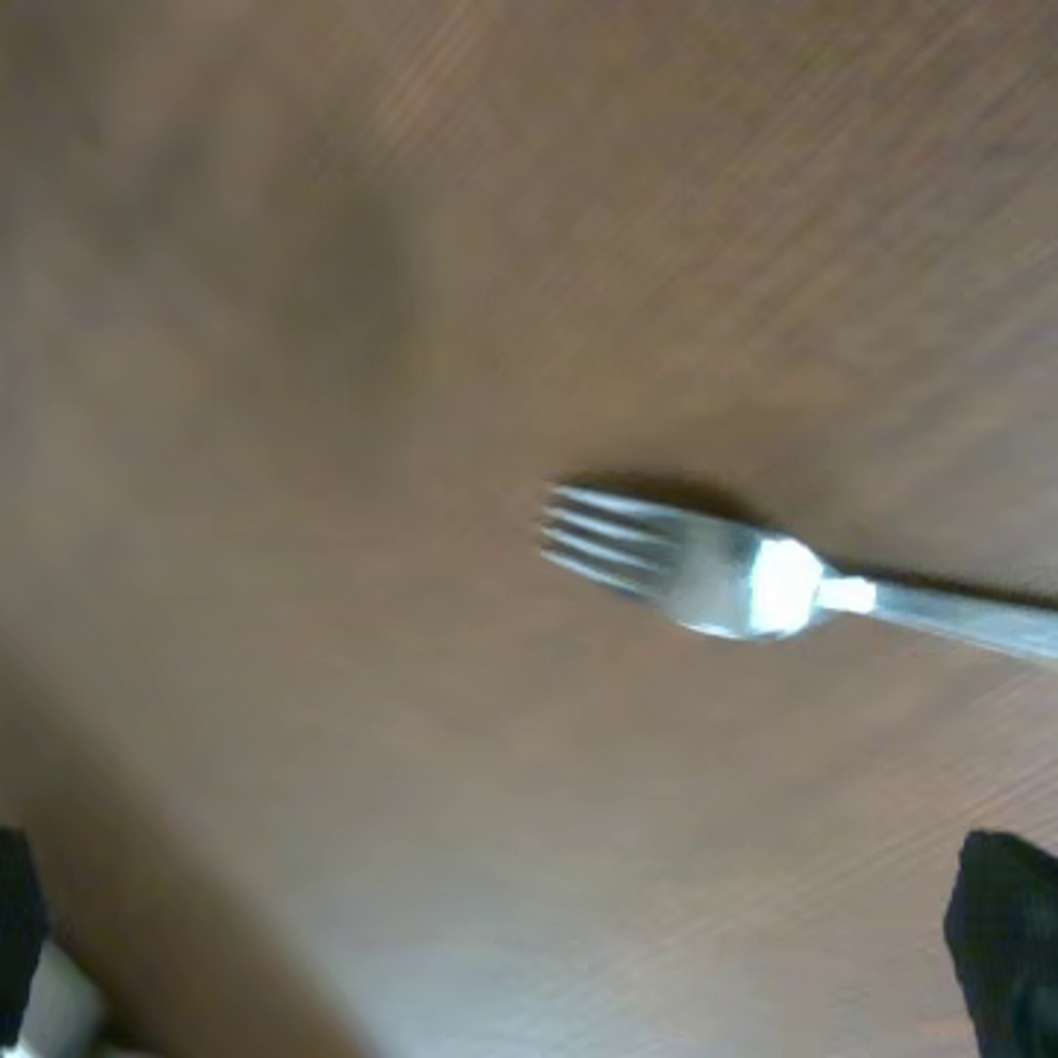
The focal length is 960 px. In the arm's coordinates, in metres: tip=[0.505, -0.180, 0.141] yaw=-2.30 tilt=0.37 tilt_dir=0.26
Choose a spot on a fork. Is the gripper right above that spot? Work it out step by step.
Fork: pixel (733, 577)
Going straight down, the gripper lands at: (675, 544)
Offset right in the image: about 0.014 m
Offset up in the image: about -0.006 m
Image right, in the arm's axes = (cos(yaw), sin(yaw)) = (cos(-2.30), sin(-2.30)) = (-0.666, -0.746)
Image up, in the arm's axes = (-sin(yaw), cos(yaw)) = (0.746, -0.666)
Move = offset right * image right + offset up * image up = 0.014 * (-0.666, -0.746) + (-0.006) * (0.746, -0.666) = (-0.014, -0.006) m
Target = tip + move = (0.505, -0.180) + (-0.014, -0.006) = (0.491, -0.186) m
Length of the move = sqrt((-0.014)^2 + (-0.006)^2) = 0.015 m
Lined up (within 0.02 m)? 0.015 < 0.02, so yes
